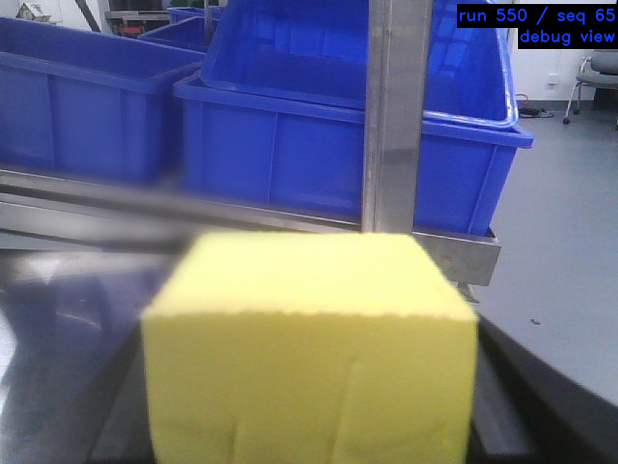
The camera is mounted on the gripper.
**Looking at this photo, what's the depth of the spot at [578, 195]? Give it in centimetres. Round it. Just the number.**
289

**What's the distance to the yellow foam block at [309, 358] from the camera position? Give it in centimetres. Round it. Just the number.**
7

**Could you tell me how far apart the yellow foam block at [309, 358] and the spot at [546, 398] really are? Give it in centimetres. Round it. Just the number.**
4

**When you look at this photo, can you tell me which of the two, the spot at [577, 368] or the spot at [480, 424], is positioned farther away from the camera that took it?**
spot at [577, 368]

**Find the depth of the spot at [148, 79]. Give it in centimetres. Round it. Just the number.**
63

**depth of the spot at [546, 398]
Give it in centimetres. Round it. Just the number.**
8

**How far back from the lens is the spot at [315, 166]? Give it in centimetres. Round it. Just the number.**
66

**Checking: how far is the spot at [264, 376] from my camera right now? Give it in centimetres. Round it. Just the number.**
7

